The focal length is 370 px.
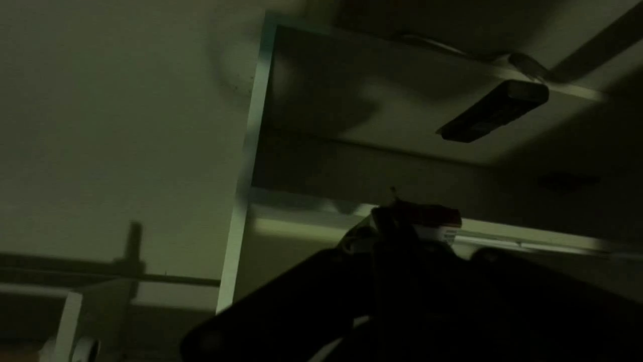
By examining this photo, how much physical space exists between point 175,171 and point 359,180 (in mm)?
374

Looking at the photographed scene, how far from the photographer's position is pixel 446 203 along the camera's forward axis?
2.751 ft

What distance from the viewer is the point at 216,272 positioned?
0.71 meters

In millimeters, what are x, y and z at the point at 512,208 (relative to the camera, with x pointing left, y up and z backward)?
(-447, -61, -876)

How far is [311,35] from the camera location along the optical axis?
392mm

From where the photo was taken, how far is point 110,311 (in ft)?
1.85

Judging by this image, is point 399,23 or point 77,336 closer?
point 399,23

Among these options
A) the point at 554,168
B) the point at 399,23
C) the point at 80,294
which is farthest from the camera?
the point at 554,168

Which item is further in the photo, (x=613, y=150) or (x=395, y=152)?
(x=395, y=152)

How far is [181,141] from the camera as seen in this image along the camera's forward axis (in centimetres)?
71.8

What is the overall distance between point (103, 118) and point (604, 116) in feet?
2.69

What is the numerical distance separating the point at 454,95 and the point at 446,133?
118 millimetres

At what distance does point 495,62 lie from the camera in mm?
424

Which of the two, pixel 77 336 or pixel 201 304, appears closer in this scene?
pixel 77 336

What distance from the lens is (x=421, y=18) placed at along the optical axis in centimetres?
36.2

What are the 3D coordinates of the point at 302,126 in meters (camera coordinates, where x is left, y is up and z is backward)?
(0.042, 0.109, -0.713)

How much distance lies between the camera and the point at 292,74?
492 millimetres

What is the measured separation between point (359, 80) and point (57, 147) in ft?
1.86

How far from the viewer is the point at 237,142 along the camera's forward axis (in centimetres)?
74.0

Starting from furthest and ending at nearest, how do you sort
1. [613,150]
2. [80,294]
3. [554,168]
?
1. [554,168]
2. [613,150]
3. [80,294]

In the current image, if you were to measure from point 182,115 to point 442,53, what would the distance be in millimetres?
512

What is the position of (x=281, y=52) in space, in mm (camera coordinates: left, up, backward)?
(50, 153, -434)

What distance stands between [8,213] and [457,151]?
0.84 meters
